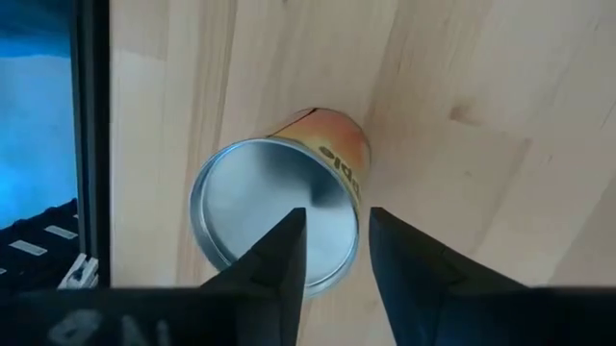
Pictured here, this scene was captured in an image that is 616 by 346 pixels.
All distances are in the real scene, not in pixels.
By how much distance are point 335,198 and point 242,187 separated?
0.038 meters

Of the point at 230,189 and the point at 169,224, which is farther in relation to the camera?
the point at 169,224

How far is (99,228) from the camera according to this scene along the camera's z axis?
0.899 feet

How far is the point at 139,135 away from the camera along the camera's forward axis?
0.780 feet

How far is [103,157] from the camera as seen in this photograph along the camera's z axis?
0.830ft

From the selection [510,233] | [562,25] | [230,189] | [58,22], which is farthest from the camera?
[58,22]

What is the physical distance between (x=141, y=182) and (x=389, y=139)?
0.196 meters

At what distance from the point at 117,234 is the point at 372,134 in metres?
0.235

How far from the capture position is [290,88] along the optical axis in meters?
0.200

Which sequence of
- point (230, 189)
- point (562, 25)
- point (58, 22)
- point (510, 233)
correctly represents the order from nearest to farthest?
point (230, 189) < point (562, 25) < point (510, 233) < point (58, 22)

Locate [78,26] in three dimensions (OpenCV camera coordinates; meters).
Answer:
(-0.160, -0.103, 0.217)

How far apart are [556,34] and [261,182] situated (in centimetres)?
17.0

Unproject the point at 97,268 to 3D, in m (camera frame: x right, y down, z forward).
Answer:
(-0.196, 0.091, 0.291)

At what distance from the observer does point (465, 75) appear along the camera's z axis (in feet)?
0.573

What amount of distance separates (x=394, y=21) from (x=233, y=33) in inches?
3.90

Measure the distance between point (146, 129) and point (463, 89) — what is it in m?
0.219

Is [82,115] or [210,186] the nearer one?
[210,186]

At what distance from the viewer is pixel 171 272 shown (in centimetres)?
27.1

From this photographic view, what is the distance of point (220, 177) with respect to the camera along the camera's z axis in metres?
0.125

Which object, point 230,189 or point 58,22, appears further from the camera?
point 58,22

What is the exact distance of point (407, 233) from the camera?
0.082 meters

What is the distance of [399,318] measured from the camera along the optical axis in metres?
0.082

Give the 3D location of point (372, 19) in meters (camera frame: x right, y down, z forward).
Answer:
(0.038, -0.087, 0.177)
